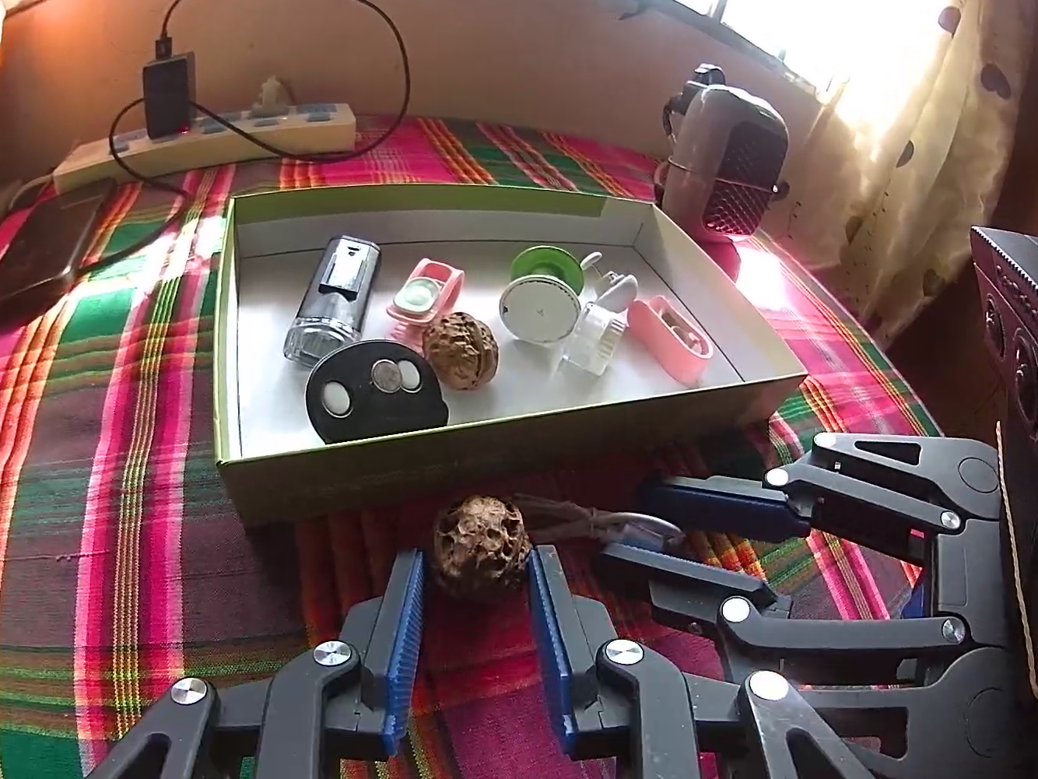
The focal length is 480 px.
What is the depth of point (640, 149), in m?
0.498
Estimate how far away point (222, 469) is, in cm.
10.4
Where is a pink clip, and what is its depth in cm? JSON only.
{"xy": [675, 343], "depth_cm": 20.2}
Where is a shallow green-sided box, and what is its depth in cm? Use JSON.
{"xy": [524, 438], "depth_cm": 13.7}
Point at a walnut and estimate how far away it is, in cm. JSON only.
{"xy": [459, 346], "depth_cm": 16.0}
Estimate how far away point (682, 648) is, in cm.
13.2
